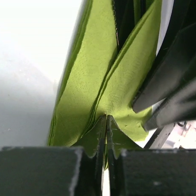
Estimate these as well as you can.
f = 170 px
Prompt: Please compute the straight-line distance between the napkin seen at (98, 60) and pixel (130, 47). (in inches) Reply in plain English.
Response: Around 1.3 in, point to point.

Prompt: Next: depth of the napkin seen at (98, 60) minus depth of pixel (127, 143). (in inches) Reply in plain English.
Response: Roughly 1.3 in farther from the camera.

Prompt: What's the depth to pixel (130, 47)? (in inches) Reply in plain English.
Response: Maybe 5.1 in.

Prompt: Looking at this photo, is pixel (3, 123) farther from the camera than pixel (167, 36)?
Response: No.

